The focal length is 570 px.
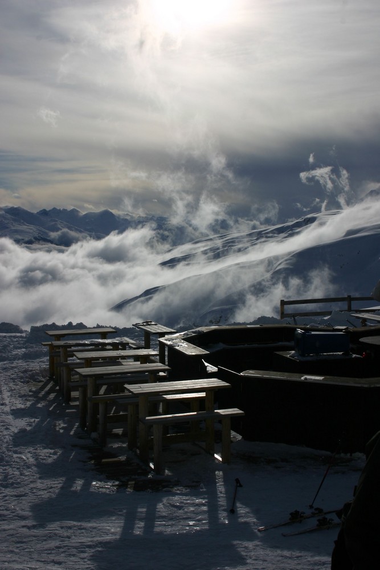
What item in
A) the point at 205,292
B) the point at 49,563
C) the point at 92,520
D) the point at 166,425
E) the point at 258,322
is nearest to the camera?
the point at 49,563

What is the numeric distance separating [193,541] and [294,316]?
11.3 m

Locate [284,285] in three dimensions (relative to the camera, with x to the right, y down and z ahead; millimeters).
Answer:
(9162, 28, 55312)

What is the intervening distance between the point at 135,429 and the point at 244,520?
2.48 m

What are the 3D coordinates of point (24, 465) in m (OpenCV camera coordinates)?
(-1.82, 1.98, 6.28)

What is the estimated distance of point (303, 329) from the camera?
1072cm

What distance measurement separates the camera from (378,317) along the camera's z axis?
12312 mm

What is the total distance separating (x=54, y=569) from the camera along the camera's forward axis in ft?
13.0

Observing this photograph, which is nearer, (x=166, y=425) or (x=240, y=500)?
(x=240, y=500)

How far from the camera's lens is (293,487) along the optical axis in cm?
567

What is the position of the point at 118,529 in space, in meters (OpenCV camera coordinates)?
(-0.58, 1.98, 4.62)

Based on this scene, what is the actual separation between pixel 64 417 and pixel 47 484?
2657 millimetres

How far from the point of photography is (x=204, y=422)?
27.1ft

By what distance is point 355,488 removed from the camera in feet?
7.95

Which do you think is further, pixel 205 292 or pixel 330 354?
pixel 205 292

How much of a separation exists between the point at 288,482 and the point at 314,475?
14.3 inches

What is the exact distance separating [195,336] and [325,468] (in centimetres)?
459

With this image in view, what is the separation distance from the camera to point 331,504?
518 cm

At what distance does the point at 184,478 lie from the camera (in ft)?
19.6

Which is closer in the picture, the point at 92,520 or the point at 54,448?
the point at 92,520

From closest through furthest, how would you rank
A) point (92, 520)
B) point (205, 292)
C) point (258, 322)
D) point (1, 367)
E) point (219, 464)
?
1. point (92, 520)
2. point (219, 464)
3. point (1, 367)
4. point (258, 322)
5. point (205, 292)

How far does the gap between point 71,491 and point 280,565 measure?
7.65ft

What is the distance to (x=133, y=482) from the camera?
19.0 ft
